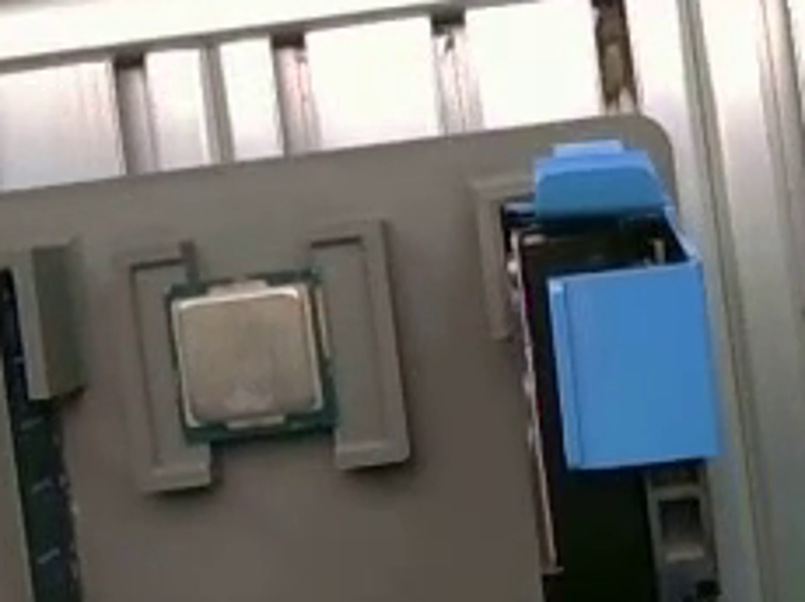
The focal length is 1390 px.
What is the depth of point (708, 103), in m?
0.35
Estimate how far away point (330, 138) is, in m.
0.34
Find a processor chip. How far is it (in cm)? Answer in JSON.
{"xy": [250, 334], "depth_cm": 32.4}
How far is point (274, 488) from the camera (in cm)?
33.7
